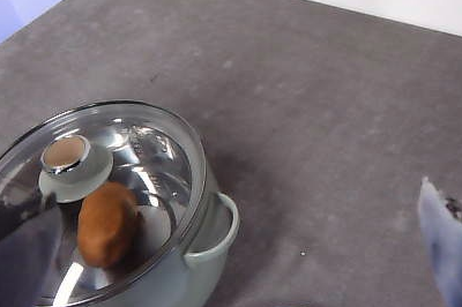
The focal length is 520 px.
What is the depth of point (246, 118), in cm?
73.2
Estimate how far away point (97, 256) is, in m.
0.507
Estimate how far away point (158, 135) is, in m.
0.572
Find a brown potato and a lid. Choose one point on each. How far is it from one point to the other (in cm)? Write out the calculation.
Brown potato: at (109, 216), depth ≈ 51.0 cm
Lid: at (149, 147), depth ≈ 58.7 cm
Offset across the image ≈ 6.6 cm
Depth offset = 58.7 − 51.0 = 7.7 cm
Distance = √(offset across the image² + depth offset²) = √(6.6² + 7.7²) = 10.1 cm
